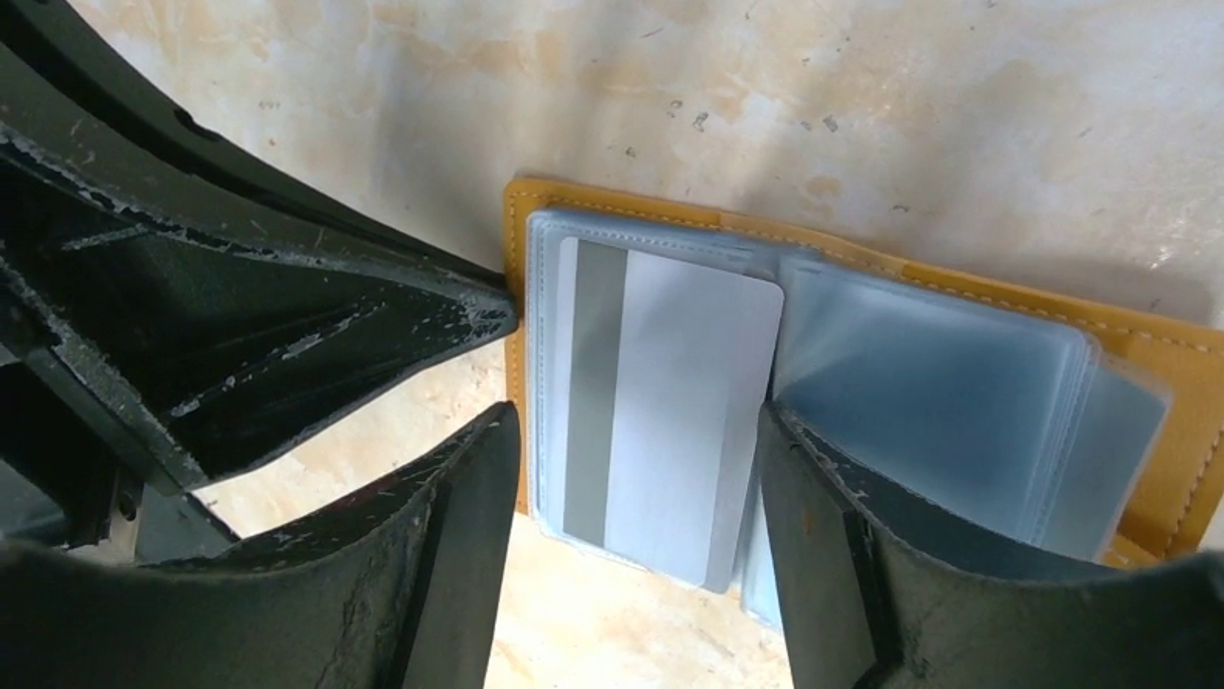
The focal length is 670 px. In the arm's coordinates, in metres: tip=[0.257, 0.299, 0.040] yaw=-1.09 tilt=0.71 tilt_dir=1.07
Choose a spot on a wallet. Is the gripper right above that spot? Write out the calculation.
Wallet: pixel (1213, 367)
Where the gripper would land: (659, 396)
Offset right in the picture ≈ 0.105 m
Offset up in the picture ≈ 0.021 m
Picture right, in the arm's axes = (cos(yaw), sin(yaw)) = (cos(-1.09), sin(-1.09)) = (0.462, -0.887)
Picture up, in the arm's axes = (-sin(yaw), cos(yaw)) = (0.887, 0.462)
Move = offset right × picture right + offset up × picture up = 0.105 × (0.462, -0.887) + 0.021 × (0.887, 0.462) = (0.067, -0.083) m
Goal = tip + move = (0.257, 0.299) + (0.067, -0.083) = (0.324, 0.216) m
Distance to move = √(0.067² + (-0.083)²) = 0.107 m
Lined up (within 0.02 m)? 0.107 ≥ 0.02, so no
